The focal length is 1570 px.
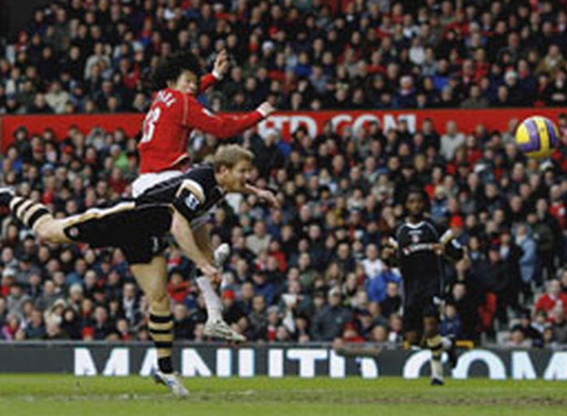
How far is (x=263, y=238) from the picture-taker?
24.3m

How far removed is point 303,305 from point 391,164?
3.08 m

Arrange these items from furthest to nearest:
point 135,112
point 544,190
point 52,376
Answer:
point 135,112, point 544,190, point 52,376

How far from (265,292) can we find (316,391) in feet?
27.1

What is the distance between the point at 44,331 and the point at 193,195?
33.8 ft

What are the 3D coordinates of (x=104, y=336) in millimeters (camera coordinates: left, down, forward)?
(2630, 1894, 23032)

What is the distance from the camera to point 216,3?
29.1 metres

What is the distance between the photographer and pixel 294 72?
89.1 feet

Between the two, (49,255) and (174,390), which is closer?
(174,390)

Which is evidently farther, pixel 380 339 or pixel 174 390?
pixel 380 339

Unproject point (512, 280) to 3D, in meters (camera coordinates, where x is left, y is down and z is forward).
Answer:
(-3.31, 1.05, 22.67)

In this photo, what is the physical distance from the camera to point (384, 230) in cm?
2370

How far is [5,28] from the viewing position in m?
31.1

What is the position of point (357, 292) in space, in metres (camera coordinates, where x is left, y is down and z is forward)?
(-1.06, 1.21, 22.52)

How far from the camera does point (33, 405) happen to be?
12.4m

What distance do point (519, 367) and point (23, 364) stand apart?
21.7 feet

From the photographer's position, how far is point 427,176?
24578 millimetres

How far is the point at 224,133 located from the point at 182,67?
2.69 feet

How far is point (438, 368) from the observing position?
1697 cm

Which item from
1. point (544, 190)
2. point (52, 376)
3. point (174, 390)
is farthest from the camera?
point (544, 190)

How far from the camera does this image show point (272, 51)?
27.7 metres

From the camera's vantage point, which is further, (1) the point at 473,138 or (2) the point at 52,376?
(1) the point at 473,138

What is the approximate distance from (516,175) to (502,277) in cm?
202
